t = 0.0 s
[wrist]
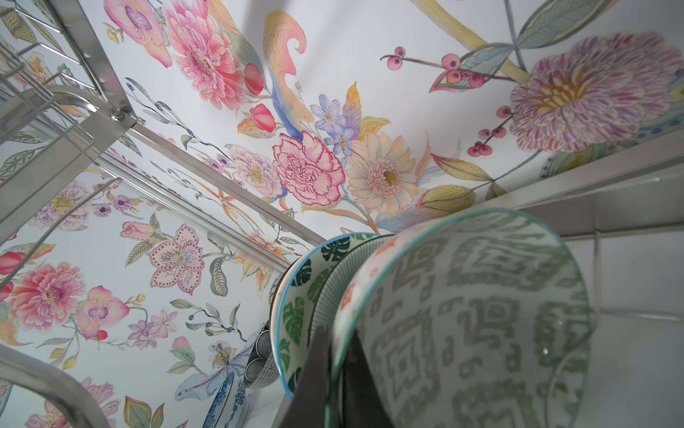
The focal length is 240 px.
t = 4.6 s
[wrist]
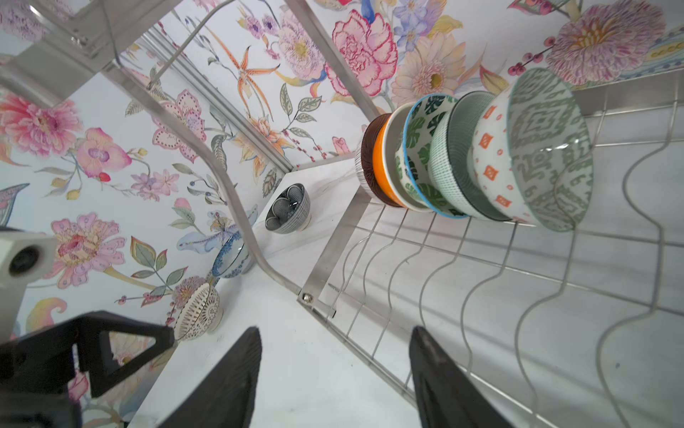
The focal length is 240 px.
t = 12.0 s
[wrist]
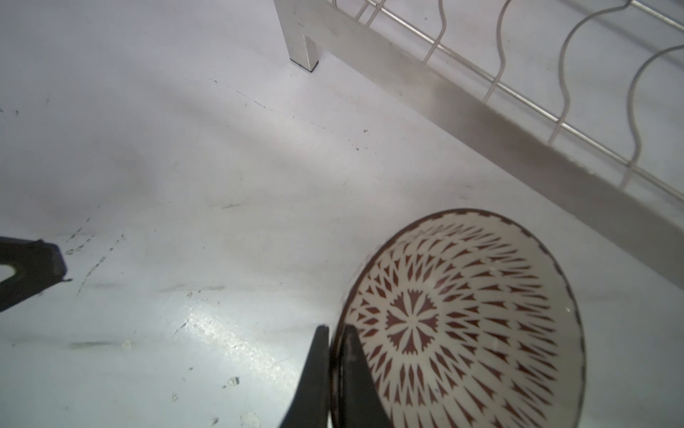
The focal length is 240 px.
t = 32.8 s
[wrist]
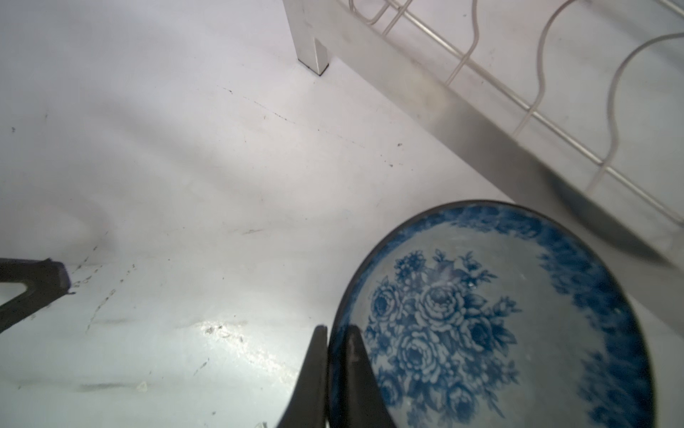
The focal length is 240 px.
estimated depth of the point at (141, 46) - 0.171 metres
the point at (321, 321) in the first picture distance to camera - 0.120 metres
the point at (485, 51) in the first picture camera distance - 0.187 metres
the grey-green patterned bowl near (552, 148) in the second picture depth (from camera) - 0.220 metres
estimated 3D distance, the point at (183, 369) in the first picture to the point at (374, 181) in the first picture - 0.659 metres
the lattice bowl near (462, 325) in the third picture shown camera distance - 0.134 metres
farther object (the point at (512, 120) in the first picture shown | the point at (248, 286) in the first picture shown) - the point at (248, 286) in the first picture shown
